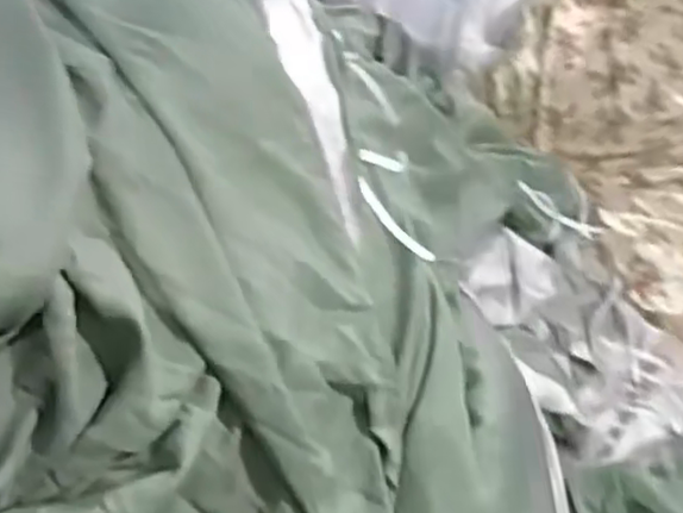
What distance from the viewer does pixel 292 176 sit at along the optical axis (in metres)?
0.70

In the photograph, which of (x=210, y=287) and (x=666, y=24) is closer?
(x=210, y=287)

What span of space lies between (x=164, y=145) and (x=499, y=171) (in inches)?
24.54

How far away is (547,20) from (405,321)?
2.395 feet

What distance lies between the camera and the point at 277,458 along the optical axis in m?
0.69

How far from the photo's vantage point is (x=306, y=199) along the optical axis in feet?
2.33

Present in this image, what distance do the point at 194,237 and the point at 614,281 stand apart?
28.91 inches

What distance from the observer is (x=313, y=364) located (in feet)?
2.37

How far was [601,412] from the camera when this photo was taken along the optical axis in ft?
3.54

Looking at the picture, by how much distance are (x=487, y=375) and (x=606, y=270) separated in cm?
38.6

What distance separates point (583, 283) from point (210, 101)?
70.2 centimetres

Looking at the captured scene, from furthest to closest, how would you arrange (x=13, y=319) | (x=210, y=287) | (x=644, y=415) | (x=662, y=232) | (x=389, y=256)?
(x=662, y=232) → (x=644, y=415) → (x=389, y=256) → (x=210, y=287) → (x=13, y=319)

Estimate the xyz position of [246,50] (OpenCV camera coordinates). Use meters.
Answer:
(-0.080, -0.173, 0.660)

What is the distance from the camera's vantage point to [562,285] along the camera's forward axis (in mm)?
1157

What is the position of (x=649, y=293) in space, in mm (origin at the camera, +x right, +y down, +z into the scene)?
(440, 48, 1199)

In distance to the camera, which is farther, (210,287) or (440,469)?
(440,469)

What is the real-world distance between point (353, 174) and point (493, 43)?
0.65 metres

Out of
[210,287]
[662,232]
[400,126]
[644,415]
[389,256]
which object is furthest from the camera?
[662,232]

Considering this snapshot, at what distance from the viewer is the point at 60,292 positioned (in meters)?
0.58

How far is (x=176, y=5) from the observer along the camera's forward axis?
2.166 feet

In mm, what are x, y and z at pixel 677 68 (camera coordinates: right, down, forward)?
(555, -315, 1336)

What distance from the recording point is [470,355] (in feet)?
2.78

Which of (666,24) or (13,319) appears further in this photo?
(666,24)
